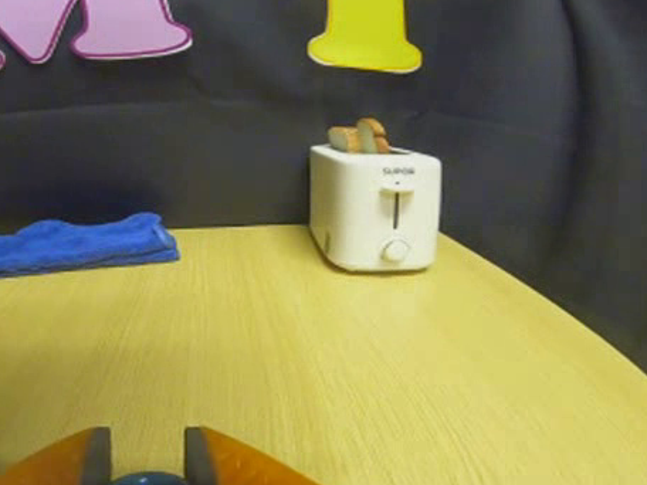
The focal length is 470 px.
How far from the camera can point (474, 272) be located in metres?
0.578

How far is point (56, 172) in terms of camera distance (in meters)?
0.577

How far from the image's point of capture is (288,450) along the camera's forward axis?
0.266 metres

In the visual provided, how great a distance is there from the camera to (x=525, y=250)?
84.8cm

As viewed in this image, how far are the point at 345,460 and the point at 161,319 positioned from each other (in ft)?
0.846

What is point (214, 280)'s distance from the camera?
0.525m

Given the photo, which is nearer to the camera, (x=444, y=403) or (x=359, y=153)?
(x=444, y=403)

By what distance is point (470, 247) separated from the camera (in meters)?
0.812

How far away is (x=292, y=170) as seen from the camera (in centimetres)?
69.1

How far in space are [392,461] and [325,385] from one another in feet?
0.327

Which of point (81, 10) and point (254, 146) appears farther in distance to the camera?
point (254, 146)

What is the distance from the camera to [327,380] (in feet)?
1.138

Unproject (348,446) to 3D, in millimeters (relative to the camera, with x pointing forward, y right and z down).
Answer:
(274, 27, 148)

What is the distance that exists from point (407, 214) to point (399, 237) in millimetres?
32

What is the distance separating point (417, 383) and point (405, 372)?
1.9 cm

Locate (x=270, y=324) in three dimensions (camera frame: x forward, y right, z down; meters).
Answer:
(0.433, -0.050, 0.089)

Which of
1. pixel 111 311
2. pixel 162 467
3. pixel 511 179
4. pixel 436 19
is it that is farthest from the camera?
pixel 511 179

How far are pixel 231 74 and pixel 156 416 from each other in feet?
1.682

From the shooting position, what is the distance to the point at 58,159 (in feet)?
1.869

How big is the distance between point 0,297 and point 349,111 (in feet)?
1.866

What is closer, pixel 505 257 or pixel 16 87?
pixel 16 87

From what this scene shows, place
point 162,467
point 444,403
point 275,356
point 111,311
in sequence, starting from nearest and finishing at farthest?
point 162,467 < point 444,403 < point 275,356 < point 111,311

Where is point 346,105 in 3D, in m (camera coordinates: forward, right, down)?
(0.657, 0.048, -0.227)
